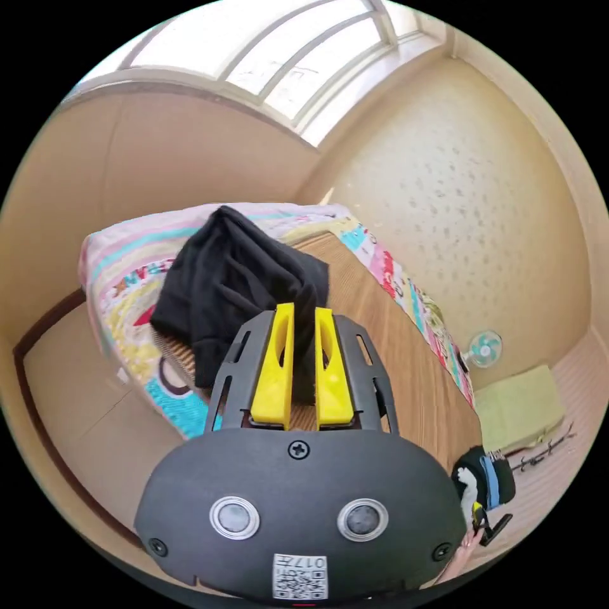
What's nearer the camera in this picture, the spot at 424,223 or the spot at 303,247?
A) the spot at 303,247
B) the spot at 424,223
A

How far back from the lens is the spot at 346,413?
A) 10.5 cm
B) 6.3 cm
B

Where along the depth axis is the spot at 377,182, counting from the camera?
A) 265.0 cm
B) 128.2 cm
B

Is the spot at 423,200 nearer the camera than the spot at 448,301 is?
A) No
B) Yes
B

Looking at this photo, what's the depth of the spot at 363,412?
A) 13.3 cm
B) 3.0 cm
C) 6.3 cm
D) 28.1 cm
C

